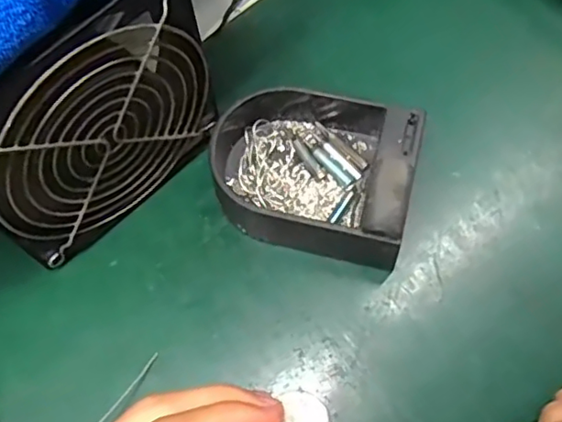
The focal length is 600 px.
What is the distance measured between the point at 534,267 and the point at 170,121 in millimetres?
189

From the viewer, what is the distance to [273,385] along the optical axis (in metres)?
0.272

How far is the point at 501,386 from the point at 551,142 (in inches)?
5.32

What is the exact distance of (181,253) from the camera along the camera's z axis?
0.302m

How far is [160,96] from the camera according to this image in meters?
0.267

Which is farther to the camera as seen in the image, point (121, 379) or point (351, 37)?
point (351, 37)

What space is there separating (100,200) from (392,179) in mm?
138

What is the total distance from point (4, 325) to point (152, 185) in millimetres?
101

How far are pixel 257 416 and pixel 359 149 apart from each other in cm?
15.6

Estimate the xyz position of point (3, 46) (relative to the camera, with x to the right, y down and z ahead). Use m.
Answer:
(-0.090, -0.053, 0.191)

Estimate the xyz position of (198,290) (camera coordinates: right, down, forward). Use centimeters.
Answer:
(-4.1, 3.9, 29.3)

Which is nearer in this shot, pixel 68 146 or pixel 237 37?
pixel 68 146

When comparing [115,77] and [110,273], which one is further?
[110,273]

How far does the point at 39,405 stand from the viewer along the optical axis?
0.274m

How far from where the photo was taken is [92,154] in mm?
257

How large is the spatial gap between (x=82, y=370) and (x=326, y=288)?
0.405ft

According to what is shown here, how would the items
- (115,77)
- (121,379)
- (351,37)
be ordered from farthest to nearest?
(351,37) > (121,379) > (115,77)

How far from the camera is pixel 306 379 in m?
0.275

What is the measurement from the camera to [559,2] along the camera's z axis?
363mm

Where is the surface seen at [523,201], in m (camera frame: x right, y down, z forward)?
(0.124, -0.005, 0.309)

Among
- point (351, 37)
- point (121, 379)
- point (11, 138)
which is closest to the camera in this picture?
point (11, 138)

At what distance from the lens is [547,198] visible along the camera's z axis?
1.012 ft

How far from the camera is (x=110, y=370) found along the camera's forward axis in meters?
0.280
